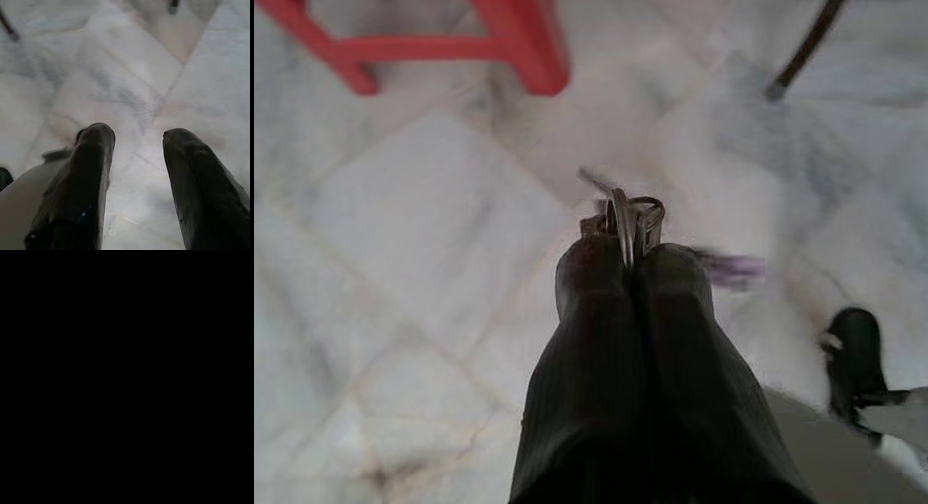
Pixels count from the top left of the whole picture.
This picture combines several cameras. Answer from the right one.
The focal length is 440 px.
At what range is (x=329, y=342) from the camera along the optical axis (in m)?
0.707

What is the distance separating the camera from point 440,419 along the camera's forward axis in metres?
0.689

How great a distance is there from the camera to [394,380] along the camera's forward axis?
69.6 cm

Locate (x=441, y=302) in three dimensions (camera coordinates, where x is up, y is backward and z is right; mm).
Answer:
(-80, -689, -236)

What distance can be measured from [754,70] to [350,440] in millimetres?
863

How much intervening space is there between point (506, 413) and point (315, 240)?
42.0 centimetres

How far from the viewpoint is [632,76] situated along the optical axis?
0.663 meters

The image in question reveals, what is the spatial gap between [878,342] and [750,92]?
1.342ft

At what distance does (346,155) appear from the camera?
0.717m

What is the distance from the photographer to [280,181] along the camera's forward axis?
0.731 meters

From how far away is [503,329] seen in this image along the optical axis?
0.680 m

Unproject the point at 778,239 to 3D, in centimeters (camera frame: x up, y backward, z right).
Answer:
(1.9, -64.4, 28.0)

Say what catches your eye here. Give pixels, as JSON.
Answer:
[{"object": "blurred purple tag", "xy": [729, 267]}]

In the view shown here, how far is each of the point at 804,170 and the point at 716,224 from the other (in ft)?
0.502

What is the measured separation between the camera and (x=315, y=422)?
71.0 cm
